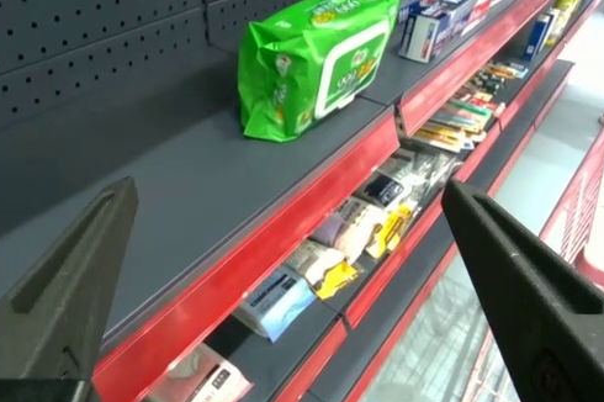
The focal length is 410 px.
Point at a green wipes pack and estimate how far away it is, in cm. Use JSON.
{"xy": [310, 53], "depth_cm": 33.8}
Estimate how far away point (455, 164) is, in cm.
102.8
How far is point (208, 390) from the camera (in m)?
0.602
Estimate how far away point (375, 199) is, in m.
0.827
